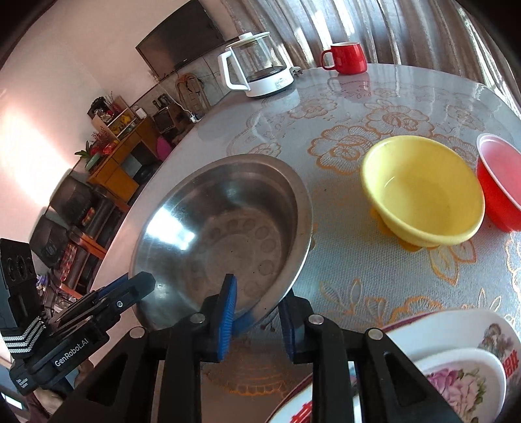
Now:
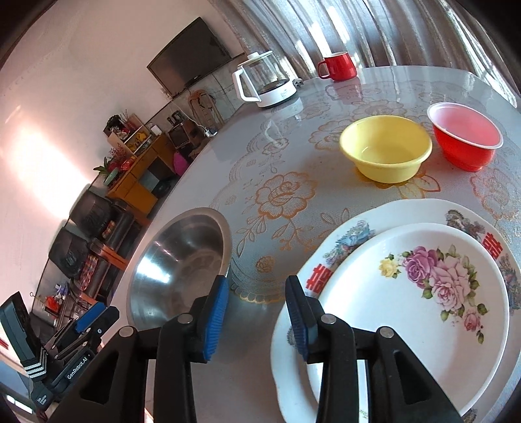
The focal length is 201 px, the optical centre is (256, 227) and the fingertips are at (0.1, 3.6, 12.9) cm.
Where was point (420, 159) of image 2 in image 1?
[468, 235]
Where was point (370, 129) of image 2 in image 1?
[400, 154]
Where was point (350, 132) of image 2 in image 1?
[375, 155]
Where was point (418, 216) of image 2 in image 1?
[459, 332]
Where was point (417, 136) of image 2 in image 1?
[463, 180]
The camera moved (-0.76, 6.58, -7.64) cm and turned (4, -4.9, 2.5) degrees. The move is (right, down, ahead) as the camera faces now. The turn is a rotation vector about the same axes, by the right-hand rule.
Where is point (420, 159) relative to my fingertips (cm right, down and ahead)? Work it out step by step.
Same point in image 1: (468, 235)
Lens distortion: too large to triangulate
Depth by eye ≈ 13.6 cm
Right of the camera ≈ 15.8 cm
Down from the camera ≈ -6.5 cm
Offset = (right, down, depth) − fingertips = (15.8, -6.5, 13.6) − (0.1, 3.6, 12.9) = (15.7, -10.1, 0.7) cm
Between the fingers? no
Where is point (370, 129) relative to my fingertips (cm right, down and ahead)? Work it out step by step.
Same point in image 1: (400, 154)
Lens distortion: large, but it mostly cancels out here
Corrected for the turn = (400, 154) rotated by (-4, 4.9, -2.5) degrees = (420, 158)
Disparity in x = 420 − 370 = 50 px
Pixels from centre = 420 − 256 = 164 px
Depth = (focal length × move right − pixels from centre × move ahead) / disparity = (201 × (-0.76) − 164 × (-7.64)) / 50 = (-152.76 − (-1252.96)) / 50 = 1100.2 / 50 = 22.0 cm
Right of the camera ≈ 15.9 cm
Down from the camera ≈ -13.6 cm
Offset = (right, down, depth) − fingertips = (15.9, -13.6, 22.0) − (0.1, 3.6, 12.9) = (15.8, -17.2, 9.1) cm
Between the fingers? no
